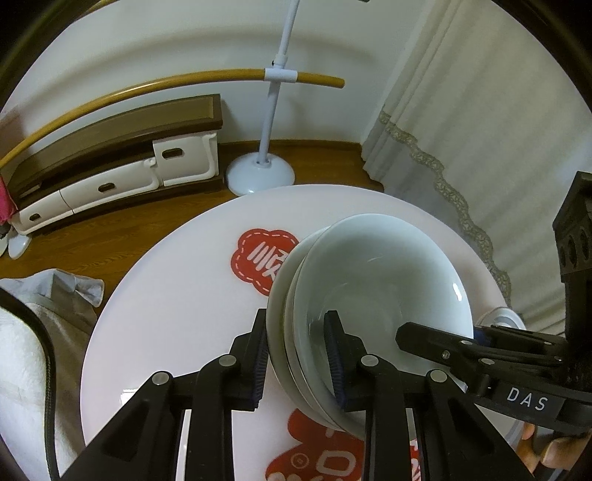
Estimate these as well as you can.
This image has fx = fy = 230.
**Question:** Depth to the surface at <146, 161>, please. I need it in inches.
**Answer:** about 27.4 in

**Question:** what depth is the surface at <280, 165> at
I need it in inches.
**Answer:** about 42.3 in

**Question:** From the camera, how far is the surface at <171, 104>, in inches?
**Answer:** about 27.9 in

**Question:** What's the length of the vector from the surface at <146, 161> to the surface at <360, 96>, in inches?
**Answer:** about 45.2 in

**Question:** 73 in: is the surface at <349, 111> farther than that from the camera?
**Answer:** no

**Question:** Please report the distance between the lens and the surface at <392, 88>. I need it in inches.
**Answer:** about 39.2 in

**Question:** How distant is the surface at <280, 165> from the surface at <392, 88>, in inches?
**Answer:** about 33.4 in

**Question:** How far away from the viewer does the surface at <360, 96> sit, in inches?
**Answer:** about 40.8 in

